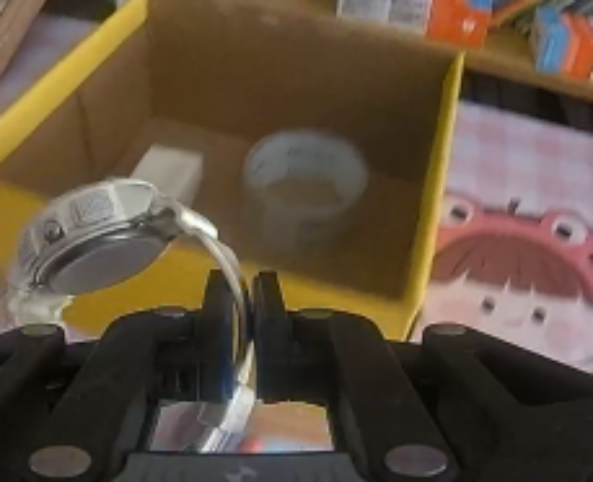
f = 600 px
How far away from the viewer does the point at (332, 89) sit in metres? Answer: 0.416 m
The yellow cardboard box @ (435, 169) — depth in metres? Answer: 0.308 m
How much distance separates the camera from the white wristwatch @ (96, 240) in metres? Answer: 0.146 m
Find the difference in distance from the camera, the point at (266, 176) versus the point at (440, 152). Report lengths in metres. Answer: 0.110 m
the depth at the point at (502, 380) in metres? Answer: 0.083 m
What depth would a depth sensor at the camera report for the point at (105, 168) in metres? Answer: 0.434 m
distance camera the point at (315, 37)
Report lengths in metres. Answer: 0.392 m
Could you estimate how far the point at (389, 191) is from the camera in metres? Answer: 0.446 m
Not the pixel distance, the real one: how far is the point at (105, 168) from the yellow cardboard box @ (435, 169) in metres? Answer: 0.249 m
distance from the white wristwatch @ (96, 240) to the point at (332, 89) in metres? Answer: 0.299 m
